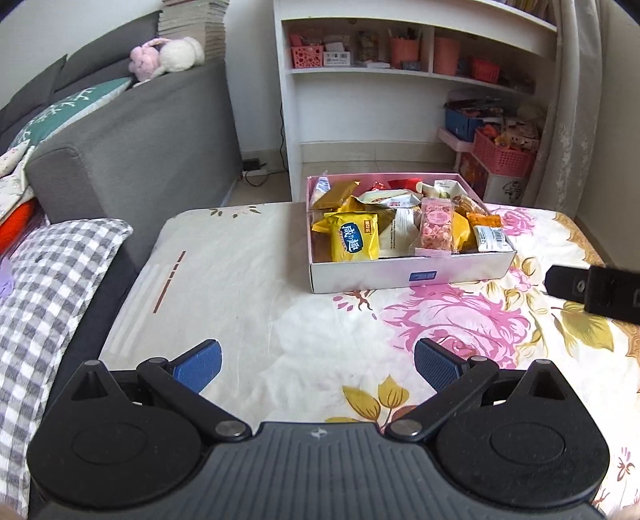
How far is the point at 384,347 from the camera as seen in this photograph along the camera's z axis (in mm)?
283

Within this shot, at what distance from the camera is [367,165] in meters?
1.224

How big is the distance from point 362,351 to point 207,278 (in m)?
0.209

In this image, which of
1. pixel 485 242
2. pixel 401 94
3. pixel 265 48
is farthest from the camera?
pixel 401 94

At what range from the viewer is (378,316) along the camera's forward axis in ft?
1.018

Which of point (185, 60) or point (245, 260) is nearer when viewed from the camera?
point (245, 260)

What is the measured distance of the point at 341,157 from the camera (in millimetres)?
1245

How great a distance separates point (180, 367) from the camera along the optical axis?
3.86 inches

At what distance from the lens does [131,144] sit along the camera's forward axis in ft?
1.443

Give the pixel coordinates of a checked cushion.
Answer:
(44, 280)

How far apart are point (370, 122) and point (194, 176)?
787 millimetres

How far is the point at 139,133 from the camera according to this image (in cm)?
45.5

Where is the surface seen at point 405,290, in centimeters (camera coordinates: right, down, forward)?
(10.0, 2.1, 33.0)

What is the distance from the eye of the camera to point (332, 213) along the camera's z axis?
33.1 centimetres

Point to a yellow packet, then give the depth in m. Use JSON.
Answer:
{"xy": [354, 236], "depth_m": 0.328}

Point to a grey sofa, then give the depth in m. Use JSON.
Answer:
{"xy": [132, 136], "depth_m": 0.440}

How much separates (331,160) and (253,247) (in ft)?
3.238

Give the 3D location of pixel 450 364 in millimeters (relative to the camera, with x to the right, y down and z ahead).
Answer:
(50, 34, 100)

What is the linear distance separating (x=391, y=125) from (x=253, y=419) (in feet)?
4.073

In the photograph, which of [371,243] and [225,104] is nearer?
[371,243]

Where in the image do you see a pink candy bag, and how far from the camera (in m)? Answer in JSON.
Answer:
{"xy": [436, 226], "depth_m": 0.307}
